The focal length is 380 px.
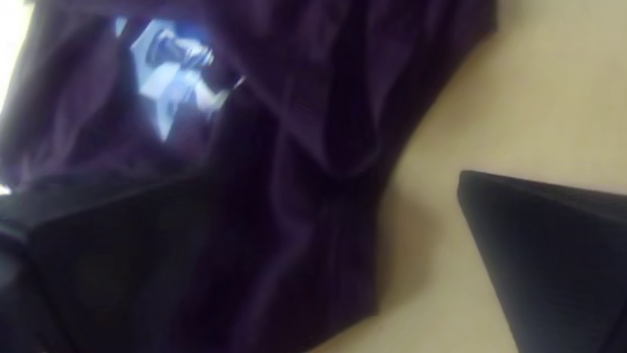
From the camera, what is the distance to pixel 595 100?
0.520 ft

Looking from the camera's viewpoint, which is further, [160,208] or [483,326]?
[483,326]

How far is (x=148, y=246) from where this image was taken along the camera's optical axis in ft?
0.259

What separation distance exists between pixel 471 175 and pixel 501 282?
3.2 cm

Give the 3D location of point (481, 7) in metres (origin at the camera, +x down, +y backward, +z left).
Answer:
(-0.087, -0.176, -0.091)

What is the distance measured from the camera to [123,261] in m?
0.070

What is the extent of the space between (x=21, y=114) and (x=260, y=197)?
13.38 inches

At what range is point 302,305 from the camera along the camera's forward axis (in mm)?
169

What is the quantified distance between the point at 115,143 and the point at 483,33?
0.883 ft

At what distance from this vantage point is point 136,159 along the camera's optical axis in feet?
0.818

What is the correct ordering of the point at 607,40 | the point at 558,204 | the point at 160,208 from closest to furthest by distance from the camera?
the point at 558,204 → the point at 160,208 → the point at 607,40

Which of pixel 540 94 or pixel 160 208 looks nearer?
pixel 160 208

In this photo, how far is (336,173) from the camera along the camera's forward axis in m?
0.184

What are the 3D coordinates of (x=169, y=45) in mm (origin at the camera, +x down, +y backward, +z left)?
(-96, -268, 113)

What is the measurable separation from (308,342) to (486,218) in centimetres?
12.6

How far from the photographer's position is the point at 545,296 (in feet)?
0.222

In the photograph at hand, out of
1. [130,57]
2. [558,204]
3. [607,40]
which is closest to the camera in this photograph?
[558,204]

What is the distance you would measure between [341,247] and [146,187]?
0.122m

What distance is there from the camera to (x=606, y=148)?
0.154 meters

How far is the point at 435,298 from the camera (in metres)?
0.180

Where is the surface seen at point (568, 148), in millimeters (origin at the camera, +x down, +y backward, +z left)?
(-7, -163, -128)

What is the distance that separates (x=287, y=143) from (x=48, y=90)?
300 millimetres

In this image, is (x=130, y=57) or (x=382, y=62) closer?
(x=382, y=62)
